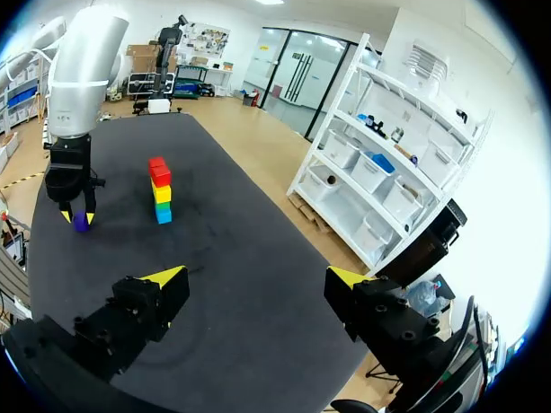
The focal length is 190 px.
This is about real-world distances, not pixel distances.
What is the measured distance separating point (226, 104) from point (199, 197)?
370.8 cm

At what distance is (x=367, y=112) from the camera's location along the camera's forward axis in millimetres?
1529

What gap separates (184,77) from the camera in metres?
2.905

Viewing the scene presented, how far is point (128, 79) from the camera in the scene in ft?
6.711

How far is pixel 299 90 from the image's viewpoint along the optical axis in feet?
10.427

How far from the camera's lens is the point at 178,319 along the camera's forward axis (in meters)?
0.242

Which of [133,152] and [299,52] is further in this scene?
[299,52]

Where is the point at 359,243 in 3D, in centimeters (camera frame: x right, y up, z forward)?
(72.7, -32.0, 150.0)

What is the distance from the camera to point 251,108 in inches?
146.95

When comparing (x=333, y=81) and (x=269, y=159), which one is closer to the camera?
(x=269, y=159)

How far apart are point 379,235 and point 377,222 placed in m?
0.178

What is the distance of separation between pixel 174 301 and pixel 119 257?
1.003 ft

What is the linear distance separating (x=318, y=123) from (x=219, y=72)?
2.460m

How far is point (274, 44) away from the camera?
117.63 inches

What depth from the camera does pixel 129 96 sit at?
2.306 metres

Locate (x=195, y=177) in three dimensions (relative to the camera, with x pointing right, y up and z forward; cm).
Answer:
(-22.9, 8.4, 51.0)

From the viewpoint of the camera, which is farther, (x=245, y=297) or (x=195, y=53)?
(x=195, y=53)

